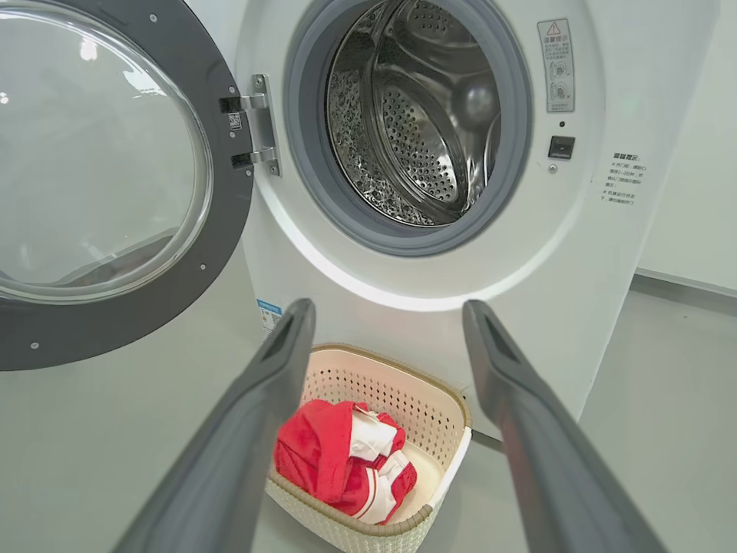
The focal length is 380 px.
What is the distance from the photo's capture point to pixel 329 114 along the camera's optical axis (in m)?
0.56

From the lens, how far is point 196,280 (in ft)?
1.65

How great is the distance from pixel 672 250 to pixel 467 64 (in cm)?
64.1

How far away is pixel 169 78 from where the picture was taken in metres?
0.37

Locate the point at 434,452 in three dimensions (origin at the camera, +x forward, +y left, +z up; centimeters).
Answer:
(55.6, -9.7, -25.8)

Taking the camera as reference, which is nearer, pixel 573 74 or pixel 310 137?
pixel 573 74

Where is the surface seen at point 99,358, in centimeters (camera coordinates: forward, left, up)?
(79.6, 56.9, -17.3)

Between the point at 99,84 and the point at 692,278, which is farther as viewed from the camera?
the point at 692,278

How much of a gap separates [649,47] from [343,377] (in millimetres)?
536

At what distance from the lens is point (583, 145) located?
1.124ft

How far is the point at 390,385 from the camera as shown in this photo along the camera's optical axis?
22.57 inches

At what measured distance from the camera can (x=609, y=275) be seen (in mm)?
370

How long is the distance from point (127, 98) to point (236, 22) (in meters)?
0.19

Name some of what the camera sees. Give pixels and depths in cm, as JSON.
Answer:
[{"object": "cream basket", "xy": [412, 399], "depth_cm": 55.7}, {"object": "washing machine", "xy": [420, 292], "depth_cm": 52.5}]

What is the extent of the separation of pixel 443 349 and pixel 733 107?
728mm

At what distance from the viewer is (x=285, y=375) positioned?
77 millimetres

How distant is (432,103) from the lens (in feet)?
2.46
